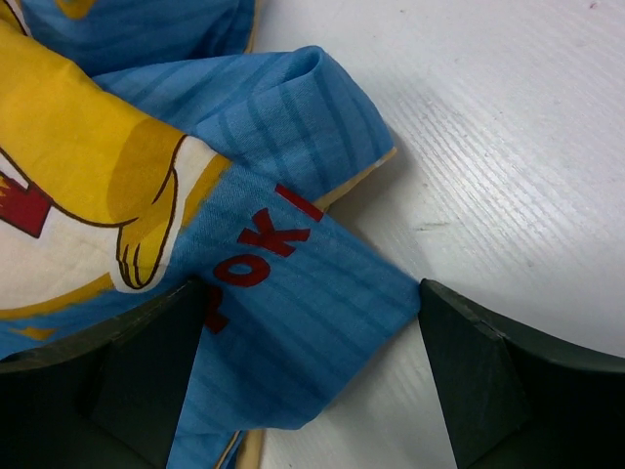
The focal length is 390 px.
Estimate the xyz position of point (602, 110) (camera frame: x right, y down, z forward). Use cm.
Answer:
(9.9, -4.1, 12.9)

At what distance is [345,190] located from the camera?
148 mm

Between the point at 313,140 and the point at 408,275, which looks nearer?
the point at 313,140

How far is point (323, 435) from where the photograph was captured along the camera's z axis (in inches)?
6.54

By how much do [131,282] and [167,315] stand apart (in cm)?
2.9

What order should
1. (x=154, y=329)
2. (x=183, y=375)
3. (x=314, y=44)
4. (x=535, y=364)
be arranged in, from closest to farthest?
(x=535, y=364)
(x=154, y=329)
(x=183, y=375)
(x=314, y=44)

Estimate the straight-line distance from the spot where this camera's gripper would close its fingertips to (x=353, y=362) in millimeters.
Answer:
34

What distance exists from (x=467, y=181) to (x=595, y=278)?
0.05 metres

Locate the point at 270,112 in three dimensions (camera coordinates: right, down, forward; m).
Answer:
(-0.012, -0.039, 0.123)

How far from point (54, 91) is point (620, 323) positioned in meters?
0.20

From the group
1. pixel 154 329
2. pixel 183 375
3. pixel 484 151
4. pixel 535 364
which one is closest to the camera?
pixel 535 364

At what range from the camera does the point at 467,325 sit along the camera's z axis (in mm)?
99

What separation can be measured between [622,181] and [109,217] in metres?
0.17

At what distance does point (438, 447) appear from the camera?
142 mm

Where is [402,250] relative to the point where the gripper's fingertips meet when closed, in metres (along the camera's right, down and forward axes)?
(0.038, -0.014, 0.009)

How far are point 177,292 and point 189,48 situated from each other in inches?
5.51

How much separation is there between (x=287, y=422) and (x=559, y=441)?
4.45 inches

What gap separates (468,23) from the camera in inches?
6.09

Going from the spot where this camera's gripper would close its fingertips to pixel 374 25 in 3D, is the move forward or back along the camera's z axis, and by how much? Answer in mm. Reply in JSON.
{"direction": "forward", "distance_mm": 27}

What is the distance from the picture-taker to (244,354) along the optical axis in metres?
0.15

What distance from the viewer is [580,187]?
129 mm

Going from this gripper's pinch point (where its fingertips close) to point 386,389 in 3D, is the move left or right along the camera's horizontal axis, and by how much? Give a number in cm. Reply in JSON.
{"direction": "right", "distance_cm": 3.1}

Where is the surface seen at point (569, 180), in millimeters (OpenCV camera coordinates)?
(90, -18, 131)

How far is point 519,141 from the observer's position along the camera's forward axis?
140 millimetres

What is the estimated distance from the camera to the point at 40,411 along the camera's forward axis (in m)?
0.06

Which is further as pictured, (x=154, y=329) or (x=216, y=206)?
(x=216, y=206)
